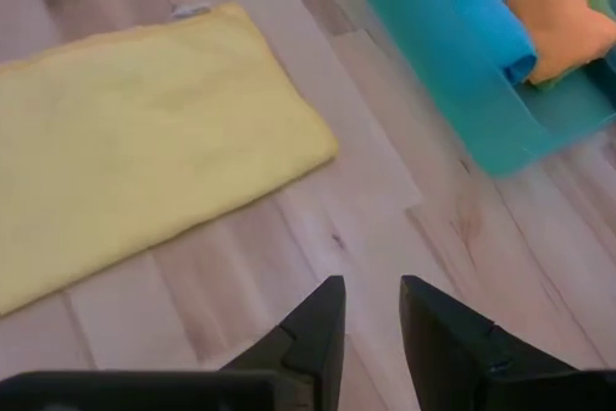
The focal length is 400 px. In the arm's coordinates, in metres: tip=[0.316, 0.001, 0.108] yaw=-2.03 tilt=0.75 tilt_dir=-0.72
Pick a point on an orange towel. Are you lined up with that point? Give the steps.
Orange towel: pixel (575, 34)
Going straight down, the gripper lands at: (298, 332)
Error right in the picture ~ 0.200 m
Error up in the picture ~ 0.221 m
Picture right, in the arm's axes = (cos(yaw), sin(yaw)) = (cos(-2.03), sin(-2.03)) = (-0.443, -0.896)
Picture up, in the arm's axes = (-sin(yaw), cos(yaw)) = (0.896, -0.443)
Move = error right * picture right + error up * picture up = 0.200 * (-0.443, -0.896) + 0.221 * (0.896, -0.443) = (0.109, -0.277) m
Goal = tip + move = (0.316, 0.001) + (0.109, -0.277) = (0.425, -0.276) m
Distance to move = sqrt(0.109**2 + (-0.277)**2) = 0.298 m
Lined up (within 0.02 m)? 0.298 >= 0.02, so no
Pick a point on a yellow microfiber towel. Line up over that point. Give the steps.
Yellow microfiber towel: pixel (120, 135)
Going straight down, the gripper lands at: (298, 332)
Error right in the picture ~ -0.121 m
Error up in the picture ~ 0.120 m
Picture right, in the arm's axes = (cos(yaw), sin(yaw)) = (cos(-2.03), sin(-2.03)) = (-0.443, -0.896)
Picture up, in the arm's axes = (-sin(yaw), cos(yaw)) = (0.896, -0.443)
Move = error right * picture right + error up * picture up = -0.121 * (-0.443, -0.896) + 0.120 * (0.896, -0.443) = (0.161, 0.055) m
Goal = tip + move = (0.316, 0.001) + (0.161, 0.055) = (0.477, 0.056) m
Distance to move = sqrt(0.161**2 + 0.055**2) = 0.170 m
Lined up before the move (within 0.02 m)? 0.170 >= 0.02, so no
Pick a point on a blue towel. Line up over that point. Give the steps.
Blue towel: pixel (494, 26)
Going straight down, the gripper lands at: (298, 332)
Error right in the picture ~ 0.123 m
Error up in the picture ~ 0.206 m
Picture right, in the arm's axes = (cos(yaw), sin(yaw)) = (cos(-2.03), sin(-2.03)) = (-0.443, -0.896)
Picture up, in the arm's axes = (-sin(yaw), cos(yaw)) = (0.896, -0.443)
Move = error right * picture right + error up * picture up = 0.123 * (-0.443, -0.896) + 0.206 * (0.896, -0.443) = (0.130, -0.201) m
Goal = tip + move = (0.316, 0.001) + (0.130, -0.201) = (0.446, -0.200) m
Distance to move = sqrt(0.130**2 + (-0.201)**2) = 0.239 m
Lined up before the move (within 0.02 m)? 0.239 >= 0.02, so no
